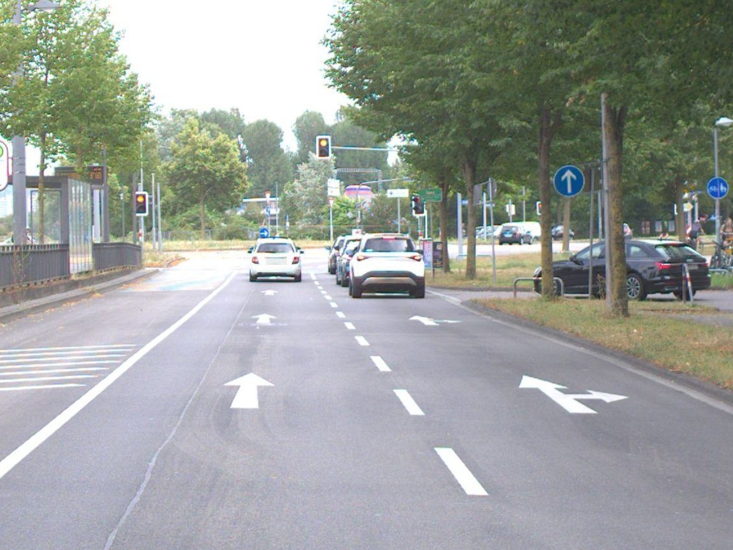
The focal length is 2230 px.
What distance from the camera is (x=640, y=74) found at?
1395 inches

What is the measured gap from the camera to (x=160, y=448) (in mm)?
16025

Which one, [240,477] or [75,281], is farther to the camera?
[75,281]

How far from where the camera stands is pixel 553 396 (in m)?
21.5

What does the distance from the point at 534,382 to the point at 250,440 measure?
7.47m

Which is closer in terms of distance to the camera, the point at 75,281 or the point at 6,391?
the point at 6,391

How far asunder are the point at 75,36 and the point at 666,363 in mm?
33364

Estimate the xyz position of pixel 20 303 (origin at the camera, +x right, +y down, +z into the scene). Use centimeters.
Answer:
(-664, 54, 4269)

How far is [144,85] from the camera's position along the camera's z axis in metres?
67.2

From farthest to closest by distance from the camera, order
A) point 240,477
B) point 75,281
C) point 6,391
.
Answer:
point 75,281
point 6,391
point 240,477

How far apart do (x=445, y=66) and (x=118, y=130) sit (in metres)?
21.9

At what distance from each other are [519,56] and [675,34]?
368 inches

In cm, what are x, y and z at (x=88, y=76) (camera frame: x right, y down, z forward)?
(-703, -500, 5626)

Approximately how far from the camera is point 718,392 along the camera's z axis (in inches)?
882

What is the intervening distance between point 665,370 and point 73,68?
3458 cm

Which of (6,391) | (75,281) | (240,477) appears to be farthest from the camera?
(75,281)

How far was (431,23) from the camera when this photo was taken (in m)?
46.5

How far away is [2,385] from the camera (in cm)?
2289

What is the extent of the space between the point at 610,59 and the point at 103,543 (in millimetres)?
25106

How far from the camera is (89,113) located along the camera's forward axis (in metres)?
56.4

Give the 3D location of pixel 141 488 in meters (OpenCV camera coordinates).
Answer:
(-1.36, 1.28, 13.48)

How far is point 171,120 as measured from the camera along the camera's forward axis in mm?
67423
